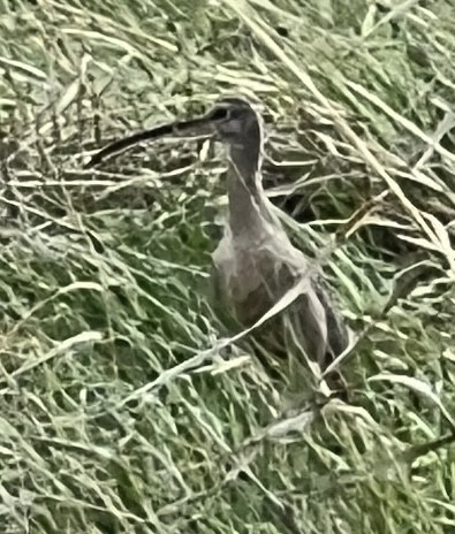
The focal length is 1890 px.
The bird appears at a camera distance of 1.80 m.
